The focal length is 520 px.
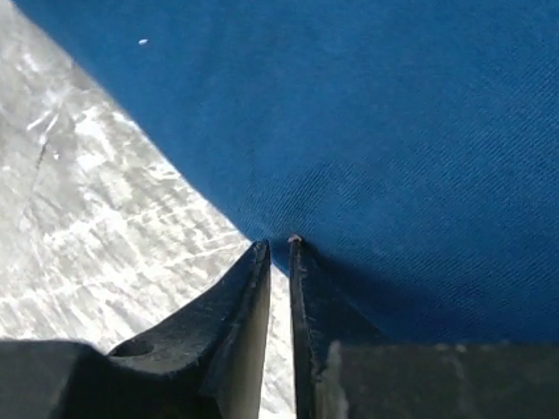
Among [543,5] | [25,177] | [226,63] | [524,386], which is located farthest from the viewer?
[25,177]

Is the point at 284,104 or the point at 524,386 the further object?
the point at 284,104

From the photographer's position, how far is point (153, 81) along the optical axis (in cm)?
15.5

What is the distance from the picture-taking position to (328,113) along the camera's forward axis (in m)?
0.124

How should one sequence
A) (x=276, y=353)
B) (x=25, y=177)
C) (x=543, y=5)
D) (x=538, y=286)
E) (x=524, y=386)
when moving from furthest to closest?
(x=25, y=177), (x=276, y=353), (x=538, y=286), (x=543, y=5), (x=524, y=386)

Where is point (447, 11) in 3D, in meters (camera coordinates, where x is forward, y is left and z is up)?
(0.101, -0.034, 0.040)

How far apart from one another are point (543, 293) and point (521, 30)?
0.185 feet

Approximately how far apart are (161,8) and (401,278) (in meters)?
0.098

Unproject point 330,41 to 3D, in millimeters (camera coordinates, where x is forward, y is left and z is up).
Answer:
(119, -12, 39)

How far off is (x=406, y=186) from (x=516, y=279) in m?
0.032

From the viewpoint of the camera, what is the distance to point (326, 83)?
0.122 metres

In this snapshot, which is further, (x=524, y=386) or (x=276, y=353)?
(x=276, y=353)

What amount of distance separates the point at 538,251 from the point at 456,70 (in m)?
0.042

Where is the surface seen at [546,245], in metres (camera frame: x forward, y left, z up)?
(0.107, -0.056, -0.008)

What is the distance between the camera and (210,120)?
147 mm

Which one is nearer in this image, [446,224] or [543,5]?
[543,5]

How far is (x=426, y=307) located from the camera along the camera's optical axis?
126 mm

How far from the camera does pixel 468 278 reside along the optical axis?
0.118 meters

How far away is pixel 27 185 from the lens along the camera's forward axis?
0.900 ft

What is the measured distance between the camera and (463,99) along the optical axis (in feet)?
0.345

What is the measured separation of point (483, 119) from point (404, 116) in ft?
0.056

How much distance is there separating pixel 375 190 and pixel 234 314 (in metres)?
0.045

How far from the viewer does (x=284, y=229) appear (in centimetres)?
14.3
